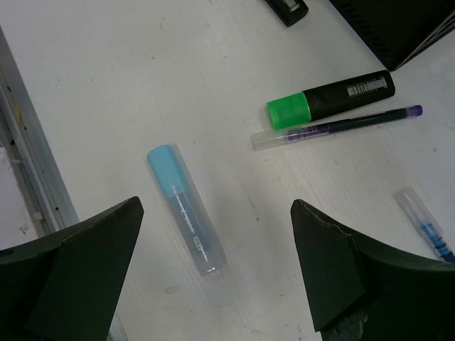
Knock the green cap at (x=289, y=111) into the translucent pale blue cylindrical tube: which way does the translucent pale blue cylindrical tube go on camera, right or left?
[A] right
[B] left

[B]

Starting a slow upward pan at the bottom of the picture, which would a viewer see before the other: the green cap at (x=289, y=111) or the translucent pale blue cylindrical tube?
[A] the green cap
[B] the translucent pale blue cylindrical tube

[B]

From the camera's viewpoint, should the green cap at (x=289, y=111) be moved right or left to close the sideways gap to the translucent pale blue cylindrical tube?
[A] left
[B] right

[A]

